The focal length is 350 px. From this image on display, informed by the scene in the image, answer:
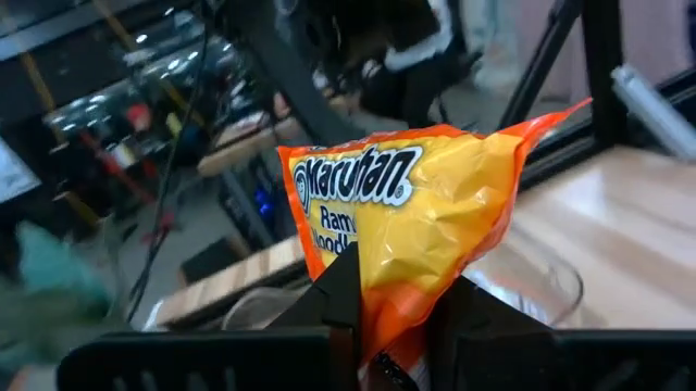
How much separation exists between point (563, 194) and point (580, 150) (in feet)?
0.322

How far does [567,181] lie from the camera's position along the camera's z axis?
0.493 meters

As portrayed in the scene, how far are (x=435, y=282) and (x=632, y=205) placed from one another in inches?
18.14

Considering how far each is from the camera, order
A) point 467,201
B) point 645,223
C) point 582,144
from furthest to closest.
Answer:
point 582,144, point 645,223, point 467,201

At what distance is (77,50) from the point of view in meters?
3.059

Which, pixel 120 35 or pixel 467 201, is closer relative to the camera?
pixel 467 201

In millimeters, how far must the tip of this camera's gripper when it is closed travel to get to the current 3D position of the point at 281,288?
445

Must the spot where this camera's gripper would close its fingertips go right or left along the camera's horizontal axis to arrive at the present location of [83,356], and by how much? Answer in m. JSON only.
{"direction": "left", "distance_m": 0.037}

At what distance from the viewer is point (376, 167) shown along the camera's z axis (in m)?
0.086

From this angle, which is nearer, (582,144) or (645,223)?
(645,223)

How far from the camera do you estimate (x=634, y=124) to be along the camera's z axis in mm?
486

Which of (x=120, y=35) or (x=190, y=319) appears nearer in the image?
(x=190, y=319)

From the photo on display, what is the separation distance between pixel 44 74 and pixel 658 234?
417.4 cm

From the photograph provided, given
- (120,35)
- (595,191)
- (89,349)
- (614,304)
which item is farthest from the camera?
(120,35)

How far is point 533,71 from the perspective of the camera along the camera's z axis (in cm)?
47.5

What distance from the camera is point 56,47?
3.027 metres

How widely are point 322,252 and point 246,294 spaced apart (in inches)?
18.67

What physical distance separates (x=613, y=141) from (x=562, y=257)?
254 millimetres

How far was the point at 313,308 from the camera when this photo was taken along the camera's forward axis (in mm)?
66

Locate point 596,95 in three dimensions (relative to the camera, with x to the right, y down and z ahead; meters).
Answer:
(0.343, -0.145, 0.487)

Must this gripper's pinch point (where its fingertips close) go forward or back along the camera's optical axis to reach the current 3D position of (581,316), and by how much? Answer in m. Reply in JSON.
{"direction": "forward", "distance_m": 0.204}

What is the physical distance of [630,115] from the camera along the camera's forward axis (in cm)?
48.3

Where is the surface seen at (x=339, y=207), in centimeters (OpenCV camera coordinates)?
(-0.3, 0.3, 10.1)

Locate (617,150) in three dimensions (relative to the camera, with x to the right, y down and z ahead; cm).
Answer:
(38.9, -7.1, 51.0)

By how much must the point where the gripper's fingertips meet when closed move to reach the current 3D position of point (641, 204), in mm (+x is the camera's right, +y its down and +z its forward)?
(324, -12, 292)

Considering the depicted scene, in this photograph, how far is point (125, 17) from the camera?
306.0 centimetres

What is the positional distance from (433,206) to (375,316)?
2.5cm
